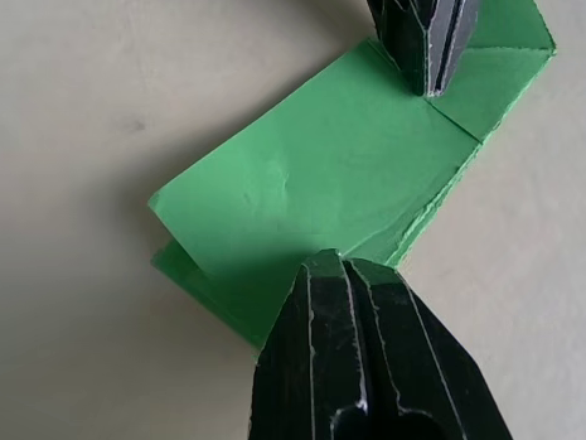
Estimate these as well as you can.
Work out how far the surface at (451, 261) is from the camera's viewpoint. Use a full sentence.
By my estimate, the surface at (451, 261) is 114 mm from the camera.
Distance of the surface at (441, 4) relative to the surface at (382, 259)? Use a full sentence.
The surface at (382, 259) and the surface at (441, 4) sit about 60 mm from each other.
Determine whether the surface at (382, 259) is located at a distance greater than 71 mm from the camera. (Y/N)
Y
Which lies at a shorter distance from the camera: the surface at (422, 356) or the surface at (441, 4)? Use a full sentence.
Comparing the surface at (422, 356) and the surface at (441, 4), the smaller distance from the camera belongs to the surface at (422, 356).
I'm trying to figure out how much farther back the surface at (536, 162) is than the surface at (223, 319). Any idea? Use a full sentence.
Along the optical axis, the surface at (536, 162) is offset behind the surface at (223, 319) by 36 mm.
